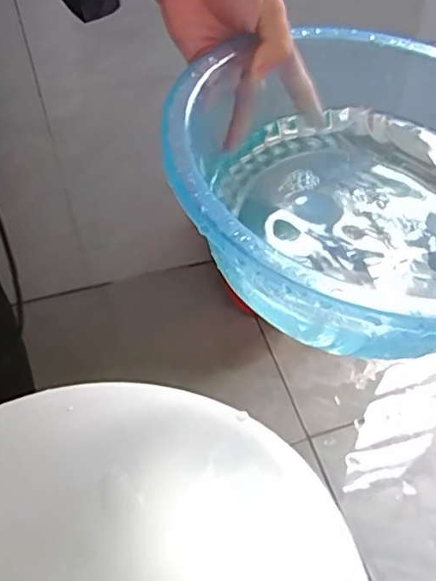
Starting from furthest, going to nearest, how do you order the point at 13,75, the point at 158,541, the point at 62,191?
1. the point at 62,191
2. the point at 13,75
3. the point at 158,541

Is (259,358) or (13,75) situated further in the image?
(259,358)

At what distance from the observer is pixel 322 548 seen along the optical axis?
0.358 metres

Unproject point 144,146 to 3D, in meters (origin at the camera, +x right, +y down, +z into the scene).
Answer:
(-0.114, -0.230, 0.923)

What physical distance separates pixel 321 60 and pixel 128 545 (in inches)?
13.02

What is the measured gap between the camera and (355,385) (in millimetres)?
951

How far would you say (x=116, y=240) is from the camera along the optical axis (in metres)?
1.060

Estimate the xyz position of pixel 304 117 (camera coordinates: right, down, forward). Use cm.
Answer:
(6.1, -12.2, 39.5)

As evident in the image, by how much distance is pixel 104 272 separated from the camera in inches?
43.34

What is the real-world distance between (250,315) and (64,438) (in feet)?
2.099

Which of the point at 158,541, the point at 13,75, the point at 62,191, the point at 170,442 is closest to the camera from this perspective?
the point at 158,541

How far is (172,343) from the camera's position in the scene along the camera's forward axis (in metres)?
1.038

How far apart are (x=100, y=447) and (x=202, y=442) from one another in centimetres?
6.7

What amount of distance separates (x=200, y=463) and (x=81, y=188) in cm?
65.3

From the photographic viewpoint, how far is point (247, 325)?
1.029m

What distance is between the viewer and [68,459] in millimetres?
404

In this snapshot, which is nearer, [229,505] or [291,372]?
[229,505]

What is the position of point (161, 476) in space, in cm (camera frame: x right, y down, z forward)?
(-3.4, 11.7, 39.4)

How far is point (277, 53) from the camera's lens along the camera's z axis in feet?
1.119

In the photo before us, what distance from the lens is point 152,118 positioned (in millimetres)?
891

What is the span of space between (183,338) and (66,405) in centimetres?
61.1

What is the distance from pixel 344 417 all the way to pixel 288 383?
0.105 meters

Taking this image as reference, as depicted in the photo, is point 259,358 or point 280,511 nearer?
point 280,511
